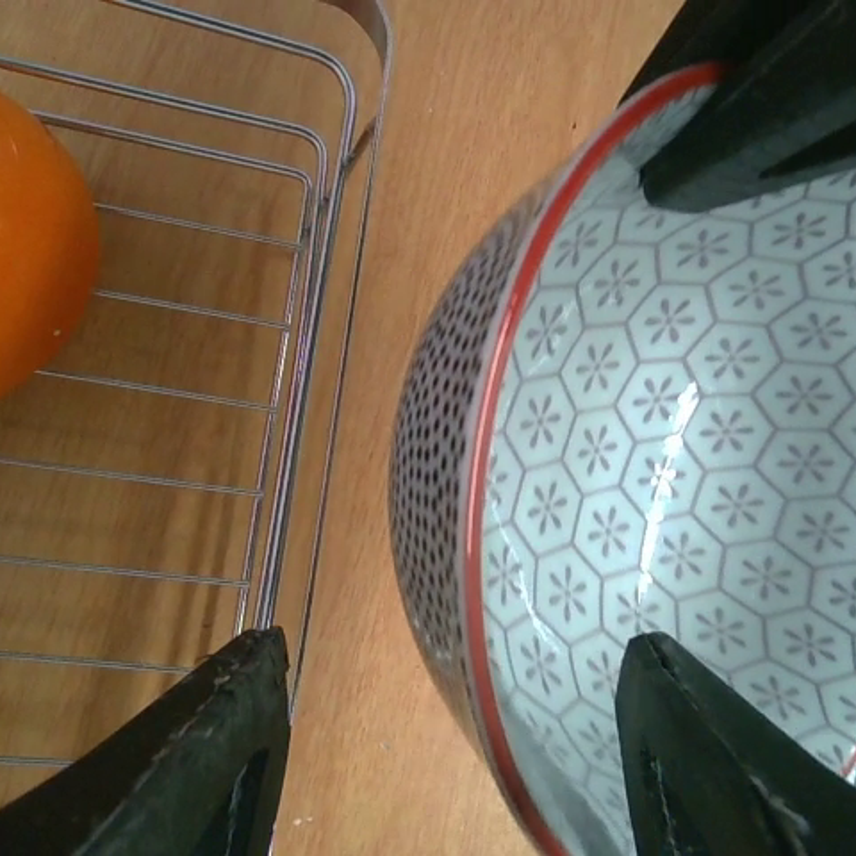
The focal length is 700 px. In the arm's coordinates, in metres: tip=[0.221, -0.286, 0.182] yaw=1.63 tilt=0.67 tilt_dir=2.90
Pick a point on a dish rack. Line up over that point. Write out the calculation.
Dish rack: at (91, 526)
Spot straight below the gripper: (453, 670)
Gap right in the picture: about -0.092 m
Gap up in the picture: about 0.023 m
Picture right, in the arm's axes = (cos(yaw), sin(yaw)) = (cos(1.63), sin(1.63)) = (-0.059, 0.998)
Picture up, in the arm's axes = (-sin(yaw), cos(yaw)) = (-0.998, -0.059)
Move = gap right * picture right + gap up * picture up = -0.092 * (-0.059, 0.998) + 0.023 * (-0.998, -0.059) = (-0.018, -0.093) m
Target = tip + move = (0.221, -0.286) + (-0.018, -0.093) = (0.203, -0.379) m
Length of the move = sqrt((-0.018)^2 + (-0.093)^2) = 0.095 m
Lined up already (within 0.02 m)? 0.095 >= 0.02, so no
